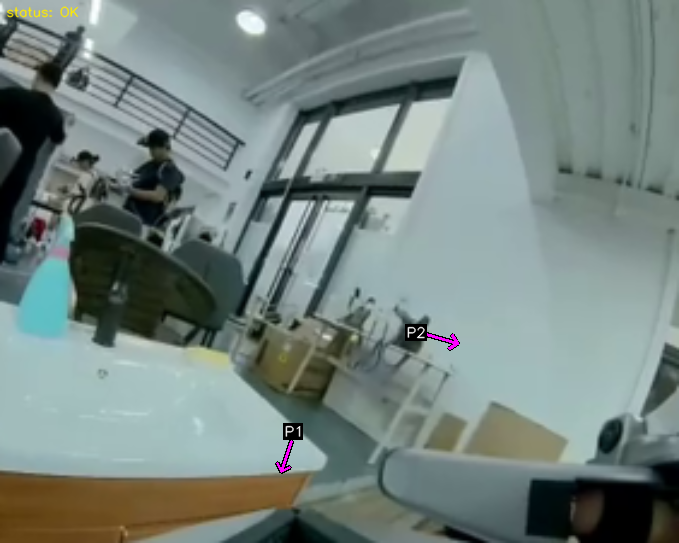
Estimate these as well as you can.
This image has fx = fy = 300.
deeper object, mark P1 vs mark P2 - Mark P2.
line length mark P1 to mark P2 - 7 ft.
